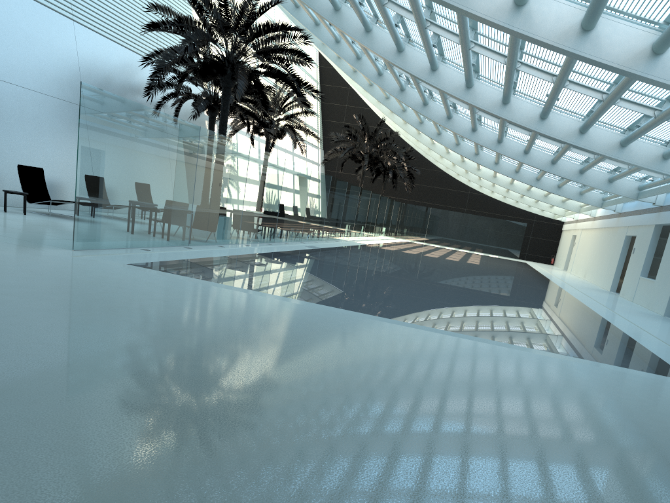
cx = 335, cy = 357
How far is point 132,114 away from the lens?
1031 cm

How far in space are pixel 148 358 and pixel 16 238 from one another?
23.1 ft

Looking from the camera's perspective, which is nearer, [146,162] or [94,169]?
[94,169]

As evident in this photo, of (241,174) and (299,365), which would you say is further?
(241,174)

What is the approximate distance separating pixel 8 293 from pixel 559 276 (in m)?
27.2

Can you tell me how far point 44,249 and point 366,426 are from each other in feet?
24.9

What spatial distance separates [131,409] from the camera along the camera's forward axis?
3.54 m

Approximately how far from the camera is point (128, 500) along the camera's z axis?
2.54 meters

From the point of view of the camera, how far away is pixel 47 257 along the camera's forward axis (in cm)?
854

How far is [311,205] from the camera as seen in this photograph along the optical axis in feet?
70.8

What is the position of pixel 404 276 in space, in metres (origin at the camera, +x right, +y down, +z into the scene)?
(1.87, -2.21, 15.46)

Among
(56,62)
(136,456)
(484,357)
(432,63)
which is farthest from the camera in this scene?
(56,62)

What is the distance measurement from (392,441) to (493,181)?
1187 inches

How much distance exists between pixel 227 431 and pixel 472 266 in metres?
23.3

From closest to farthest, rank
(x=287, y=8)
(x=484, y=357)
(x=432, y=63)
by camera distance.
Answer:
(x=484, y=357) → (x=432, y=63) → (x=287, y=8)

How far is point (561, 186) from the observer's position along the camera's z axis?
24.3 metres

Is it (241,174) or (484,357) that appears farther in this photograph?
(241,174)

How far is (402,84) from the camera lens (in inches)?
753

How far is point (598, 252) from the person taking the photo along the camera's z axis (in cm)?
2745

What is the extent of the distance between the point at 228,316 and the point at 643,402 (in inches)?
180

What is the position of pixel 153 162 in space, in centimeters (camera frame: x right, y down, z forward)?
(-358, -384, 1125)

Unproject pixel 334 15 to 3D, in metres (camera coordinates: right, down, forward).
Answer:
(-0.01, -8.48, 14.14)

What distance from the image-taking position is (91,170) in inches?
378
